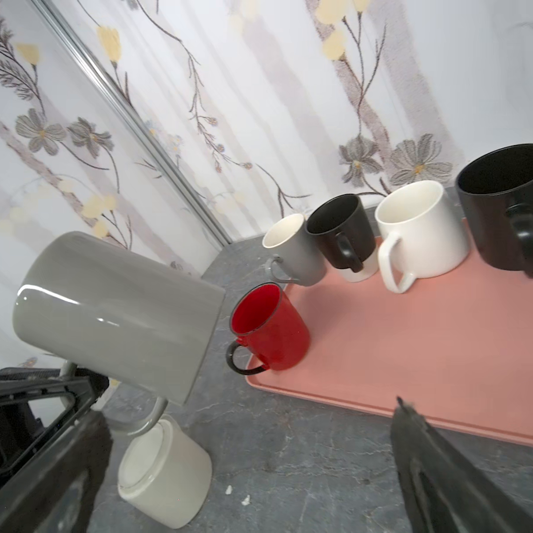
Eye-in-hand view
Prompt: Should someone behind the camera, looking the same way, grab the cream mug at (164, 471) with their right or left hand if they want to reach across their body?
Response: right

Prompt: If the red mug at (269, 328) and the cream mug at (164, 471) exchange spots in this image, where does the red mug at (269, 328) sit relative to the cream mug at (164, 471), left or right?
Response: left

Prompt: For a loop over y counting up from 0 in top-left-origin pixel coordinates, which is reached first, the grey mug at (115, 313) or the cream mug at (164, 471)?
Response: the grey mug

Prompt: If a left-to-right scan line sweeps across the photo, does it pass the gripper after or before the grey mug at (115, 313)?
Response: after

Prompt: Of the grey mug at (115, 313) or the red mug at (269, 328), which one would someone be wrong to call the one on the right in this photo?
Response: the grey mug

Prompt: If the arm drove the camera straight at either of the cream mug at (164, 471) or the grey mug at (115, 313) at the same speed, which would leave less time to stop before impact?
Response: the grey mug

